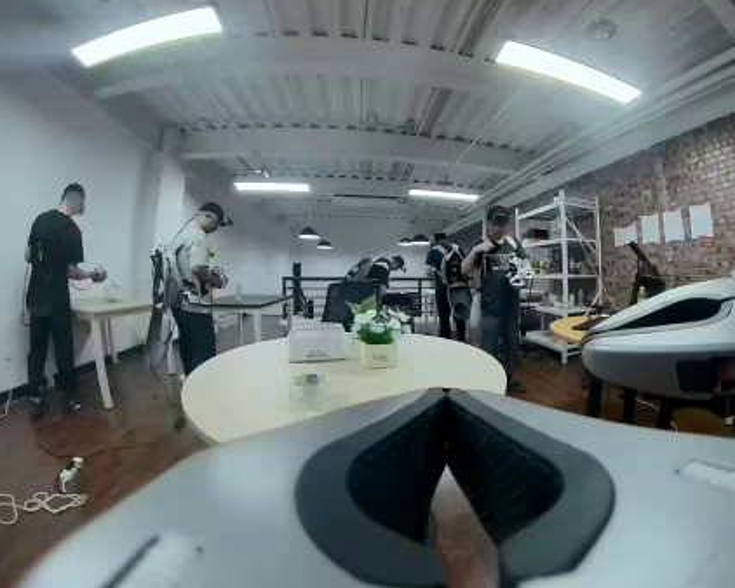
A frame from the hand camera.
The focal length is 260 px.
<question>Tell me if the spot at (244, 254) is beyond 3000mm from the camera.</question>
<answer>Yes</answer>
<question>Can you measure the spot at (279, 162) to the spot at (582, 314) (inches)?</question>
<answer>199.4in</answer>
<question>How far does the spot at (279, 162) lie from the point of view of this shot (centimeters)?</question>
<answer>425.6cm</answer>
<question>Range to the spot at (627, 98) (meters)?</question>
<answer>0.943m</answer>
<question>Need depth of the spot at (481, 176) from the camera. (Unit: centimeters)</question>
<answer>396.7cm</answer>
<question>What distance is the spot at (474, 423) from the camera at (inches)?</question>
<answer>3.3in</answer>
